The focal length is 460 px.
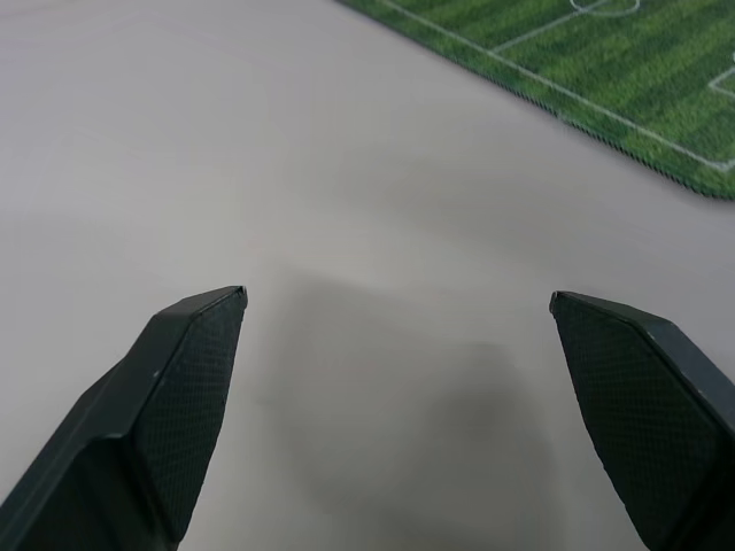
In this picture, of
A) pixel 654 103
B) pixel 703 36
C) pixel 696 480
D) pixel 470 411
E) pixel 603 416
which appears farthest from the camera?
pixel 703 36

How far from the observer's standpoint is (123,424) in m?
0.06

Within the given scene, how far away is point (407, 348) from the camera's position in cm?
11.3

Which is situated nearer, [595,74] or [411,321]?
[411,321]

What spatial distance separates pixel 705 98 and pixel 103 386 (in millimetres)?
217

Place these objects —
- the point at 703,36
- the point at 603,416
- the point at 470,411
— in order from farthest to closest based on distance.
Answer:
the point at 703,36
the point at 470,411
the point at 603,416

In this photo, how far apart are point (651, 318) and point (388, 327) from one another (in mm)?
59

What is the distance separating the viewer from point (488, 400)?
10.0 centimetres

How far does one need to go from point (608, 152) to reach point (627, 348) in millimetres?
115

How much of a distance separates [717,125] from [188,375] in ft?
0.63

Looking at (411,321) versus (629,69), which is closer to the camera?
(411,321)

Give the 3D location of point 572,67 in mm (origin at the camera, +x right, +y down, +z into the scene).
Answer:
(87, -89, 191)

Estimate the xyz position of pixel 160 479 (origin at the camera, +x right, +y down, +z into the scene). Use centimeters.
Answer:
(-2.8, 2.8, 6.1)

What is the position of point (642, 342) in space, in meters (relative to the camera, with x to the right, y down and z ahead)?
(0.043, 0.010, 0.070)

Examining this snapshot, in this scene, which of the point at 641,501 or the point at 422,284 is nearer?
the point at 641,501

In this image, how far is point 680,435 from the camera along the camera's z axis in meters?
0.06

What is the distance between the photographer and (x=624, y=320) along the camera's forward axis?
7.6cm

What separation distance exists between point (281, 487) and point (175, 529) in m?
0.03

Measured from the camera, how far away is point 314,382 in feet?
0.35

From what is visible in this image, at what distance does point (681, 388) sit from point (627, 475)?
2.0 centimetres

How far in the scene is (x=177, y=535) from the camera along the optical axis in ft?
0.21

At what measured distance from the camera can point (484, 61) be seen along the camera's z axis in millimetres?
202

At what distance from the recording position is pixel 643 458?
2.68 inches
